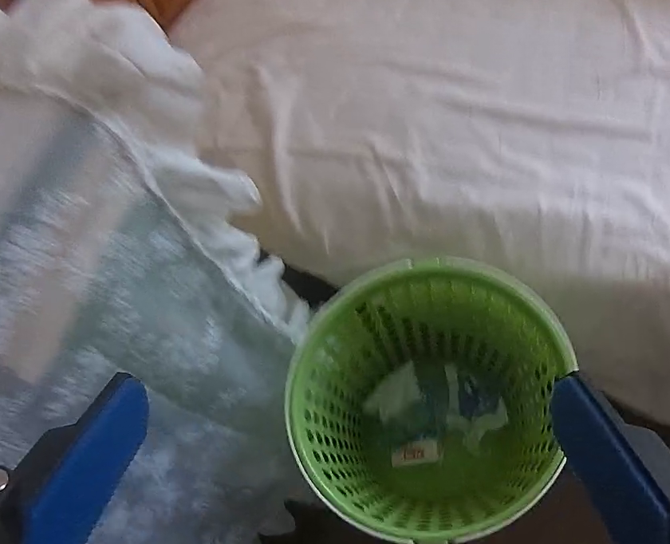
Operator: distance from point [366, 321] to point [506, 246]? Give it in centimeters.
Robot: 16.9 cm
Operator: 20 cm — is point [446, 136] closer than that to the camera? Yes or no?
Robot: no
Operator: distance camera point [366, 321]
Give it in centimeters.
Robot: 52.9 cm
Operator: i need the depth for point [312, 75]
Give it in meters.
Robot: 0.652 m
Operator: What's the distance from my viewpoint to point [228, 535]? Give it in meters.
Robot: 0.547 m
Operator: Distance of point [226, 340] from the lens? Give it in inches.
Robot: 16.9 in
